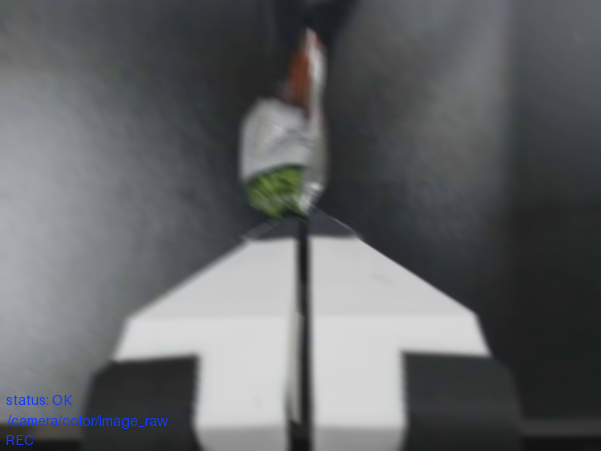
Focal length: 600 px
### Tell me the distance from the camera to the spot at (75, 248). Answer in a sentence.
Seen from the camera, the spot at (75, 248) lies at a depth of 330 mm.

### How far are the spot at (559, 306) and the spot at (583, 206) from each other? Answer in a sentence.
In the real scene, the spot at (559, 306) and the spot at (583, 206) are separated by 64 mm, point to point.

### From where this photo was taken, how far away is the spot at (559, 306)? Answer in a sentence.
Relative to the camera, the spot at (559, 306) sits at a depth of 345 mm.

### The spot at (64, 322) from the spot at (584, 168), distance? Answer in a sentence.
Measured in 3D, the distance from the spot at (64, 322) to the spot at (584, 168) is 315 mm.

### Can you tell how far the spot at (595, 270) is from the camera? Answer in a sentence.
Looking through the camera, the spot at (595, 270) is about 351 mm away.

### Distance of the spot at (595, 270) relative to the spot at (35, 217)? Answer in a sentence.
As the crow flies, the spot at (35, 217) to the spot at (595, 270) is 323 mm.

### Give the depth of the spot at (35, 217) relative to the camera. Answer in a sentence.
Looking through the camera, the spot at (35, 217) is about 332 mm away.

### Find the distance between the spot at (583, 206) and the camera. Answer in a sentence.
Along the camera's viewing axis, the spot at (583, 206) is 358 mm out.

